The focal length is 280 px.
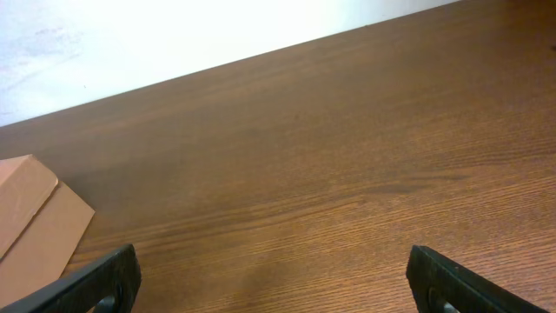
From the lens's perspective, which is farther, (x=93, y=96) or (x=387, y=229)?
(x=93, y=96)

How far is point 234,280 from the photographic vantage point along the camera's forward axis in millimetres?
245

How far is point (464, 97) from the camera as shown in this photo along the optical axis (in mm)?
353

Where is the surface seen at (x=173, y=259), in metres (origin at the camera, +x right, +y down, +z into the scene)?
(-0.100, 0.101, 0.273)

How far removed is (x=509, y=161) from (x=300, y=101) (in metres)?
0.26

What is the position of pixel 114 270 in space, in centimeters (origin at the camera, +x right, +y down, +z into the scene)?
(-4.6, 3.3, 8.0)

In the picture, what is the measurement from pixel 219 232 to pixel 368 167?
17.2 cm

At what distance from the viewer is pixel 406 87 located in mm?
395

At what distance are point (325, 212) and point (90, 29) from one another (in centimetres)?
54.1

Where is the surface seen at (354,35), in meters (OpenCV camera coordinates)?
(0.155, -0.238, 0.556)

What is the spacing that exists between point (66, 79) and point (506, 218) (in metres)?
0.73

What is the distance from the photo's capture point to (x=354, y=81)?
0.43 metres

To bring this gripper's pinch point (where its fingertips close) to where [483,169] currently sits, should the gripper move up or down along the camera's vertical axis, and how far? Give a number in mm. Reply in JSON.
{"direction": "up", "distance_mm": 21}

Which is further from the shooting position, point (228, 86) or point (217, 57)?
point (217, 57)

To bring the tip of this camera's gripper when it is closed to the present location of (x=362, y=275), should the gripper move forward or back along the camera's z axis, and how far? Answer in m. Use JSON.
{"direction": "forward", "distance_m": 0.131}

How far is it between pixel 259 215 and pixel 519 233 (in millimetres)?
221

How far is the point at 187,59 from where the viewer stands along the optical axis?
0.57 meters

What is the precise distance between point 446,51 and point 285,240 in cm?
39.7

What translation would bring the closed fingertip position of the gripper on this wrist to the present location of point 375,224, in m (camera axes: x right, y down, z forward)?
(0.091, 0.028, 0.160)

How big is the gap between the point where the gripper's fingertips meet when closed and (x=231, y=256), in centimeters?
18.2

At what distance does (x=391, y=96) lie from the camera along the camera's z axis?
1.275 feet

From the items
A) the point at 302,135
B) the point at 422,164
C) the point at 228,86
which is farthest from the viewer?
the point at 228,86

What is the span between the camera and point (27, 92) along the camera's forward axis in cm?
57.5

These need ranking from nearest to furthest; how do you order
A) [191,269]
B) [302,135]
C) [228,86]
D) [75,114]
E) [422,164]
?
[191,269] < [422,164] < [302,135] < [228,86] < [75,114]

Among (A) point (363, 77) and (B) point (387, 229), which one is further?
(A) point (363, 77)

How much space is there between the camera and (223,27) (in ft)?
1.78

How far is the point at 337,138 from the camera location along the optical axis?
1.145 ft
